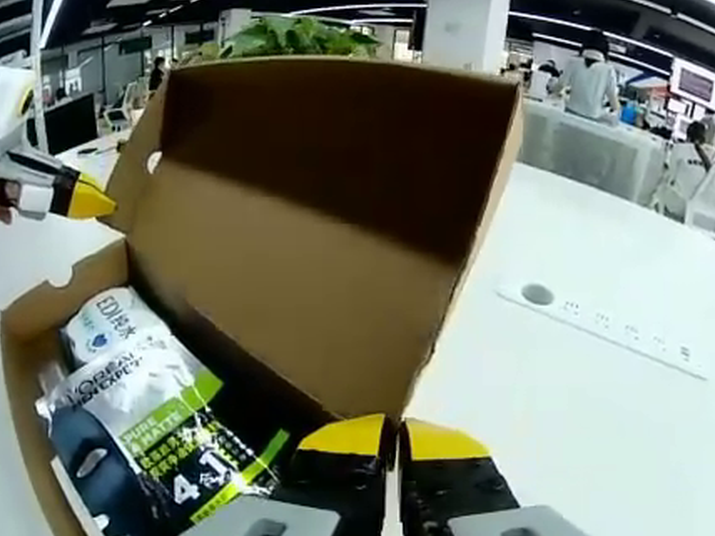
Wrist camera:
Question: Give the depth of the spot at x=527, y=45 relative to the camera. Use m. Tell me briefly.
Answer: In camera coordinates, the spot at x=527, y=45 has a depth of 5.05 metres.

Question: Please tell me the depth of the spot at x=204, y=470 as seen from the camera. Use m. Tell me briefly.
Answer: Measured from the camera, the spot at x=204, y=470 is 0.15 metres away.

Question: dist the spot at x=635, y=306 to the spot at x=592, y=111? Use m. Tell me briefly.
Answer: Going straight from the spot at x=635, y=306 to the spot at x=592, y=111 covers 2.38 metres.

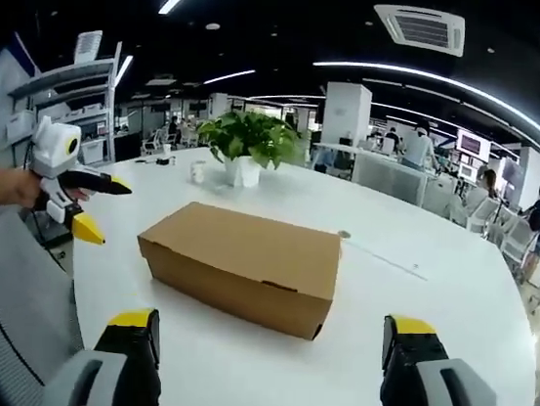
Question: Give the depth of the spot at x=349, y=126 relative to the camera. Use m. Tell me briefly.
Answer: In camera coordinates, the spot at x=349, y=126 has a depth of 5.11 metres.

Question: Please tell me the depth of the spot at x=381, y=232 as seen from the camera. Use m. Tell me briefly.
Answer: Measured from the camera, the spot at x=381, y=232 is 0.55 metres away.

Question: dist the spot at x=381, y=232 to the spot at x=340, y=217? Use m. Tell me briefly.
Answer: Going straight from the spot at x=381, y=232 to the spot at x=340, y=217 covers 0.14 metres.

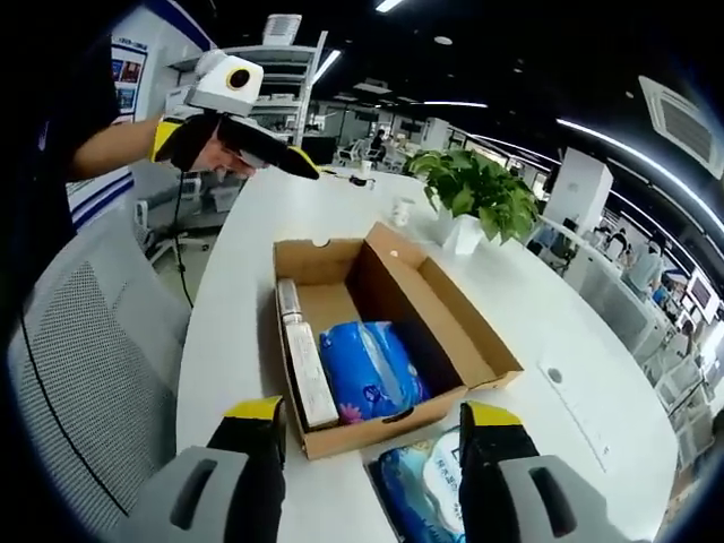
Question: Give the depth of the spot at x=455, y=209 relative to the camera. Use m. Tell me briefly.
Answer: In camera coordinates, the spot at x=455, y=209 has a depth of 0.50 metres.

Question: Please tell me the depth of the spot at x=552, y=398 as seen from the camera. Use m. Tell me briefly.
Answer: Measured from the camera, the spot at x=552, y=398 is 0.30 metres away.

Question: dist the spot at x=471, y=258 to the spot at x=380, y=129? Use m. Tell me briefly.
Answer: Going straight from the spot at x=471, y=258 to the spot at x=380, y=129 covers 6.35 metres.

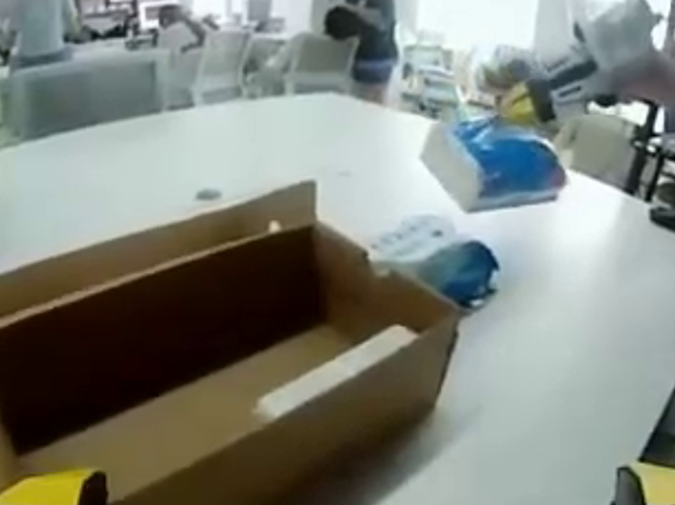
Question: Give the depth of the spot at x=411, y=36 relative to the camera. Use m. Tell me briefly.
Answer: In camera coordinates, the spot at x=411, y=36 has a depth of 4.62 metres.

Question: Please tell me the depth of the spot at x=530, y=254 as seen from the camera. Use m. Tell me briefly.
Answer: Measured from the camera, the spot at x=530, y=254 is 0.56 metres away.

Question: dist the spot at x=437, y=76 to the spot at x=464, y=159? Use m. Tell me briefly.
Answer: Going straight from the spot at x=437, y=76 to the spot at x=464, y=159 covers 4.30 metres.

